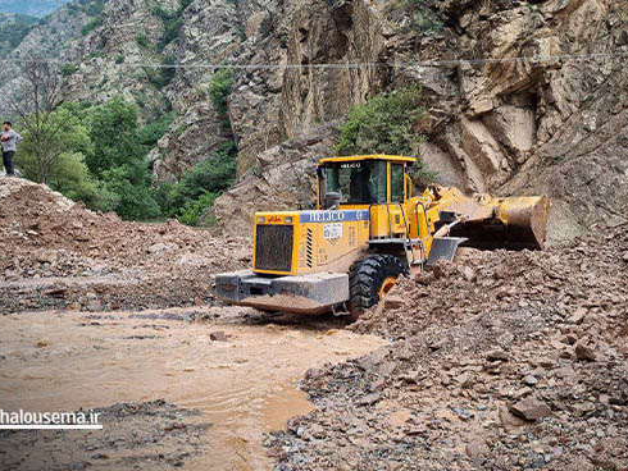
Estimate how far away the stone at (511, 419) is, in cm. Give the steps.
Edge pixels: (498, 406), (523, 428)
Actual span: about 25.8 cm
Span in the image = sqrt((523 - 498)^2 + (428 - 406)^2) = 33 px
Focal length: about 560 px
Distance from the camera = focal length * actual span / span in the image = 560 * 25.8 / 33 = 437.8 cm
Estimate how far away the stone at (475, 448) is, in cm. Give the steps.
Edge pixels: (464, 449), (490, 449)
Actual span: about 18.2 cm
Span in the image = 490 - 464 = 26 px
Distance from the camera = focal length * actual span / span in the image = 560 * 18.2 / 26 = 392.0 cm
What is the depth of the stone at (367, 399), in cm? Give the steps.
Edge pixels: (357, 403), (381, 396)
Actual span: about 22.6 cm
Span in the image = sqrt((381 - 357)^2 + (403 - 396)^2) = 25 px
Distance from the camera = focal length * actual span / span in the image = 560 * 22.6 / 25 = 506.2 cm
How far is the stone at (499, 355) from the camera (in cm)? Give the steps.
Edge pixels: (485, 356), (511, 356)
Actual span: about 24.9 cm
Span in the image = 511 - 485 = 26 px
Distance from the camera = focal length * actual span / span in the image = 560 * 24.9 / 26 = 536.3 cm
